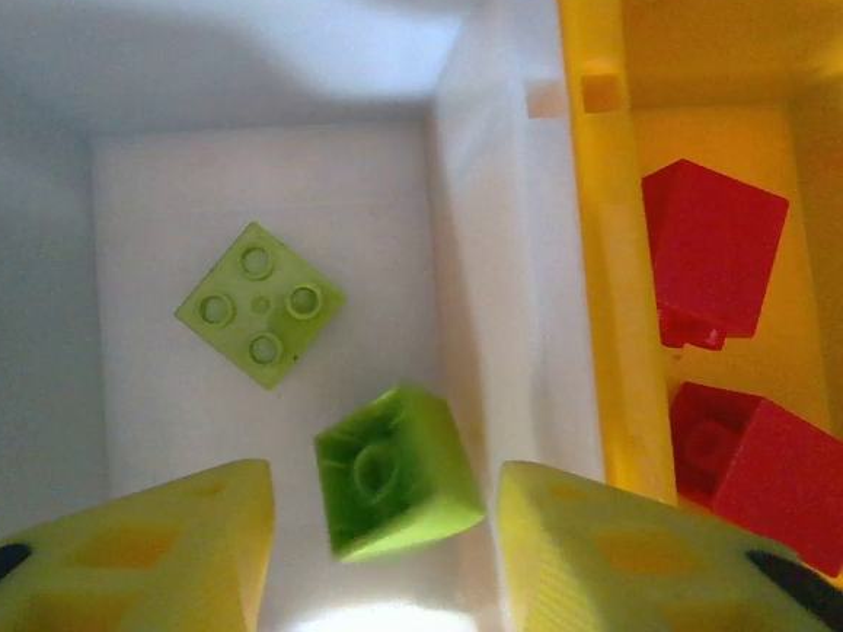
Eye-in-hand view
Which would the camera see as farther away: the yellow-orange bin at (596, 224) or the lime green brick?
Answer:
lime green brick
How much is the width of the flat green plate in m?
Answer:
0.032
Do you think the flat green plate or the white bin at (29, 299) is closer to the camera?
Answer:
white bin
